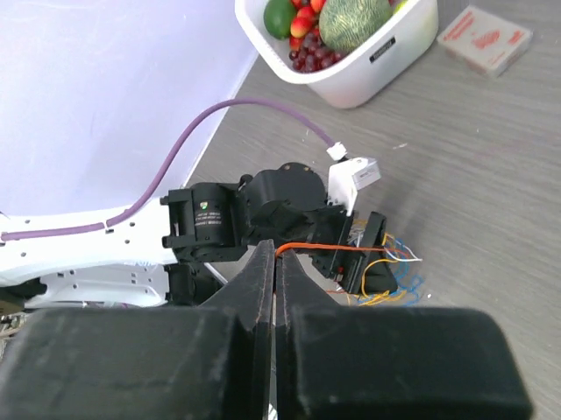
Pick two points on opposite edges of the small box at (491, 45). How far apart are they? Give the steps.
Actual size: about 11.5 cm
Edge pixels: (447, 27), (518, 57)
Apparent size = sqrt((518 - 447)^2 + (57 - 27)^2) = 77 px
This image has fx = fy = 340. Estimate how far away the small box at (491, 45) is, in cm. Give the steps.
Depth = focal length * actual size / apparent size = 340 * 11.5 / 77 = 50.8 cm
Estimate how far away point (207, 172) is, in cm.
79.8
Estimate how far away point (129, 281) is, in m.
0.504
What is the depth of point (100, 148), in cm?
72.3
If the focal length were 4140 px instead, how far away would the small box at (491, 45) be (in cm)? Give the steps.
Depth = focal length * actual size / apparent size = 4140 * 11.5 / 77 = 618.3 cm
